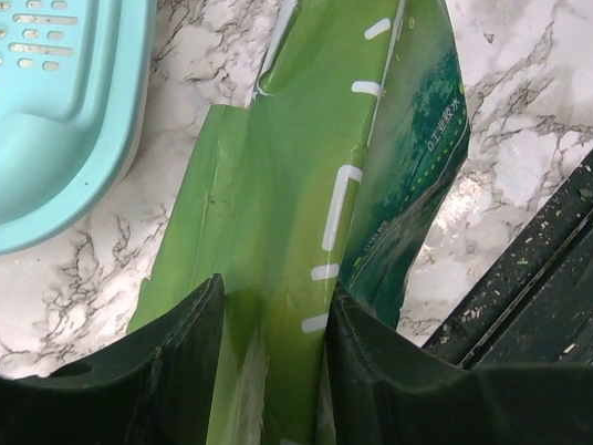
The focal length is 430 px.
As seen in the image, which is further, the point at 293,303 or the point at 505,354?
the point at 505,354

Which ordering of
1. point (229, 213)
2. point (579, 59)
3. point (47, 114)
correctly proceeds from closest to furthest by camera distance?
point (229, 213) < point (47, 114) < point (579, 59)

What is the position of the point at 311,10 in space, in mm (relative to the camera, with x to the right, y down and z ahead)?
(4, -64, 132)

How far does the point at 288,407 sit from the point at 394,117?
107mm

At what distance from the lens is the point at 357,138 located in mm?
113

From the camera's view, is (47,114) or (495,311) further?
(495,311)

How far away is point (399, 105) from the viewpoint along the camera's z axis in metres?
0.162

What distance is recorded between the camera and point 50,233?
0.207 metres

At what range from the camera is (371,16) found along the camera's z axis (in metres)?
0.121

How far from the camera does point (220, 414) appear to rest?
0.143 meters

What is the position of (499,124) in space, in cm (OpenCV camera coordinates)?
(14.5, -7.0, 31.0)

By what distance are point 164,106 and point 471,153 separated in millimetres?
219

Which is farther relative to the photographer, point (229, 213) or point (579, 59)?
point (579, 59)

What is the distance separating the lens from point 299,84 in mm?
131

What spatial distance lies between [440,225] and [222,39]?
0.202 m

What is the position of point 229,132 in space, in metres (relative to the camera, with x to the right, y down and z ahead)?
(-0.026, -0.035, 0.168)

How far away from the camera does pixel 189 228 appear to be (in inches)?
6.67

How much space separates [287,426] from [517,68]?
0.999ft

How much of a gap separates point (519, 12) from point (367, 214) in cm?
25.1

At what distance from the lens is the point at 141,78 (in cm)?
21.5

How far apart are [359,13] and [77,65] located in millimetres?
139

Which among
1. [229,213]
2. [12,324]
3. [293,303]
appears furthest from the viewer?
[12,324]

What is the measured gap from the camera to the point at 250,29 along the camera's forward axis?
0.309m
